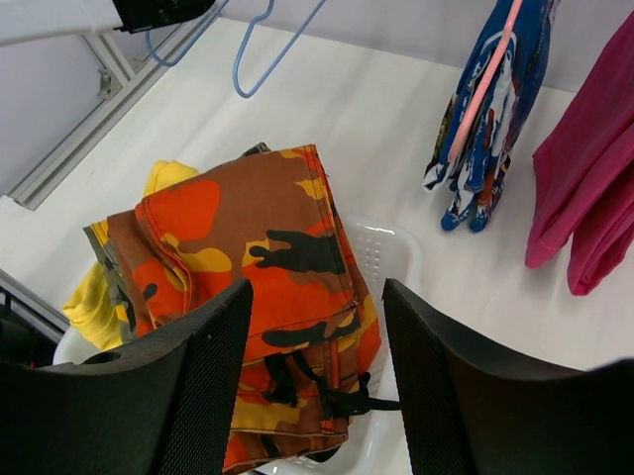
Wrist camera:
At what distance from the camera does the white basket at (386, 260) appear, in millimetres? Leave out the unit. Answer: 447
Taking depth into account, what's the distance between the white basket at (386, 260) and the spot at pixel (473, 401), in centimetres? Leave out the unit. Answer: 38.6
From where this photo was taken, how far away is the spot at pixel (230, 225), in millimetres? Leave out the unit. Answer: 384
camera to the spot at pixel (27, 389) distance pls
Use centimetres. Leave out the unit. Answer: 4.1
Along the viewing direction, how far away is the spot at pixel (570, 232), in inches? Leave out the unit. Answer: 13.8
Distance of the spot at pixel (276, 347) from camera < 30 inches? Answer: yes
